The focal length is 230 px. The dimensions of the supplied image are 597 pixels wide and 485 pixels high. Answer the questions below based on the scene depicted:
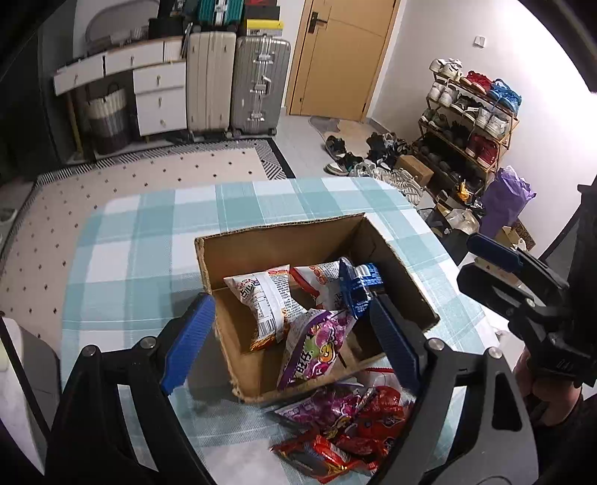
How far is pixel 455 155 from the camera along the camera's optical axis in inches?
50.85

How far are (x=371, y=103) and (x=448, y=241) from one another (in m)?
1.94

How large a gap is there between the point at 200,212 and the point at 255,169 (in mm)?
946

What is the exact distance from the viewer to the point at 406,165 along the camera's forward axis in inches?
53.67

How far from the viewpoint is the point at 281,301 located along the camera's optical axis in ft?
0.72

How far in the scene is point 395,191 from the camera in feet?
1.69

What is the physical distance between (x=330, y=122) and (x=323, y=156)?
0.77m

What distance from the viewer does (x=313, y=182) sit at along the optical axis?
46.8 centimetres

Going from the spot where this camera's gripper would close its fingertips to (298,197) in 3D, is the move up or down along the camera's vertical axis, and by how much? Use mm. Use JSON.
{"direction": "up", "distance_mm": 103}

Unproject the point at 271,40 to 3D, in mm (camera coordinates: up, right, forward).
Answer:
(1185, -130, 1026)

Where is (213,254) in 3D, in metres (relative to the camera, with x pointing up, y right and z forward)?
(-0.021, -0.080, 0.223)

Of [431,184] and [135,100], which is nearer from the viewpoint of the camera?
[135,100]

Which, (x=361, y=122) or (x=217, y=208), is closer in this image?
(x=217, y=208)

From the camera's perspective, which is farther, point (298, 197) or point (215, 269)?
point (298, 197)

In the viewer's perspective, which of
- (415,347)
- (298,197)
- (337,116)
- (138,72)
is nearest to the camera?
(415,347)

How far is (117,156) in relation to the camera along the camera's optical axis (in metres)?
1.15

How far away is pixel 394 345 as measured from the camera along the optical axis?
8.2 cm

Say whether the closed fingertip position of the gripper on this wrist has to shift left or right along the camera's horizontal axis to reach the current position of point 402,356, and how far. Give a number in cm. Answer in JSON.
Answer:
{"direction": "right", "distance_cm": 4.3}

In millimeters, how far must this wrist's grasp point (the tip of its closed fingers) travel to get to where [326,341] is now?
90

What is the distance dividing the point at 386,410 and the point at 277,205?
357 millimetres

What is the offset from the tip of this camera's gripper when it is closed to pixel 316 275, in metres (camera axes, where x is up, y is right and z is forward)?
(-0.011, 0.027, 0.123)

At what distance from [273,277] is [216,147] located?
1356mm

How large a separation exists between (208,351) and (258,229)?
0.15 metres

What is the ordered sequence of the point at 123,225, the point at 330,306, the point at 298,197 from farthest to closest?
the point at 298,197 → the point at 123,225 → the point at 330,306

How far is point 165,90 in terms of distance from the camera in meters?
1.04

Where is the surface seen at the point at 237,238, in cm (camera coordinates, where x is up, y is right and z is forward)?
(-0.4, -5.3, 22.0)

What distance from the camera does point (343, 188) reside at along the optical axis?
1.552ft
